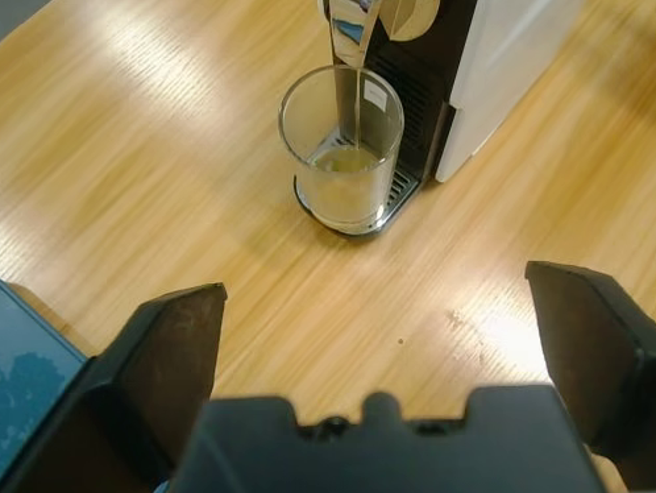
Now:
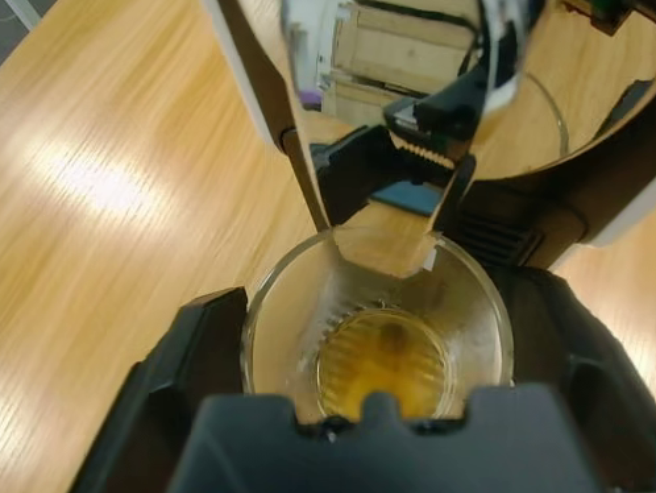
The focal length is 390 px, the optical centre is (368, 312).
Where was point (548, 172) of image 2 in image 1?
[427, 51]
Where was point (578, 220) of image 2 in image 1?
[441, 83]
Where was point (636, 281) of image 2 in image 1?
[523, 194]
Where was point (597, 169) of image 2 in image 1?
[441, 52]
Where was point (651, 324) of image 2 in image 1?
[520, 221]
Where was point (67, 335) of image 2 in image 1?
[162, 118]
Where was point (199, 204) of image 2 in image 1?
[266, 63]
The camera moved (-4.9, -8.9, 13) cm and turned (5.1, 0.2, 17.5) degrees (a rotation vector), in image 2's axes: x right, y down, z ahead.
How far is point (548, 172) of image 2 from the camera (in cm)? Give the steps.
Match in image 1: (427, 51)
Lens distortion: small
Corrected for the turn = (427, 51) rotated by (-5.1, -0.2, -17.5) degrees = (351, 93)
Parallax in x = 351 − 548 = -197 px
Pixels from centre = 351 − 368 = -17 px
Depth = (focal length × move right − pixels from centre × move ahead) / parallax = (390 × (-4.9) − (-17) × 13) / (-197) = (-1911 − (-221)) / (-197) = -1690 / (-197) = 8.6 cm
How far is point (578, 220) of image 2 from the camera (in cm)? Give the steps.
Match in image 1: (441, 83)
Lens distortion: small
Corrected for the turn = (441, 83) rotated by (-5.1, -0.2, -17.5) degrees = (373, 117)
Parallax in x = 373 − 578 = -205 px
Pixels from centre = 373 − 368 = 5 px
Depth = (focal length × move right − pixels from centre × move ahead) / parallax = (390 × (-4.9) − 5 × 13) / (-205) = (-1911 − 65) / (-205) = -1976 / (-205) = 9.6 cm
